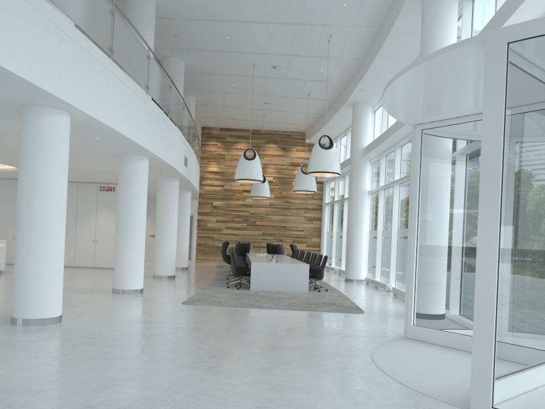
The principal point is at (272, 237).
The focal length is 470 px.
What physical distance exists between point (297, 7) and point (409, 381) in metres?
9.13

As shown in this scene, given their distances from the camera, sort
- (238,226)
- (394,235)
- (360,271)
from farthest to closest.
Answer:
(238,226)
(360,271)
(394,235)

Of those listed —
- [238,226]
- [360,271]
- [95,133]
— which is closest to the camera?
[95,133]

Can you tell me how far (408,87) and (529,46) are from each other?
161cm

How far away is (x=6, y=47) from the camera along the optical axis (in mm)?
5158

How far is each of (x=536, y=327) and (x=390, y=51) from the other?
9.74m

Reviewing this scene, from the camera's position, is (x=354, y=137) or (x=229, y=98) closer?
(x=354, y=137)

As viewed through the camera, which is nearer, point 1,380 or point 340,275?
point 1,380

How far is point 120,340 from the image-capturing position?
19.7ft

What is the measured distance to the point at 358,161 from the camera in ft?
52.6

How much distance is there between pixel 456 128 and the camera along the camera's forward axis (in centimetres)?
645

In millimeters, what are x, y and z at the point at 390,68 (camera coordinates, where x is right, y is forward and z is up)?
(3245, 12934, 4608)

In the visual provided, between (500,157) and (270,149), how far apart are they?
20000 mm

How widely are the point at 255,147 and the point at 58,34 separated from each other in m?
17.4

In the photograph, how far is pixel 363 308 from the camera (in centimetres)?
981

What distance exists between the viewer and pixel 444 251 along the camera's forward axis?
653 cm

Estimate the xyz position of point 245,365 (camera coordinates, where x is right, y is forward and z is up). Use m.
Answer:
(-0.29, 5.09, -1.38)

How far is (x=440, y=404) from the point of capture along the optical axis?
13.5 feet

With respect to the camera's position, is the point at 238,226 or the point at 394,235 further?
the point at 238,226

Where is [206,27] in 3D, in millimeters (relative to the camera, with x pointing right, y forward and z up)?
(-1687, 12111, 5380)

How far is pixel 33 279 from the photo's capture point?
21.7 feet

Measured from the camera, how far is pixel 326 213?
23178mm

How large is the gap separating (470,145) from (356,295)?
6.52 meters
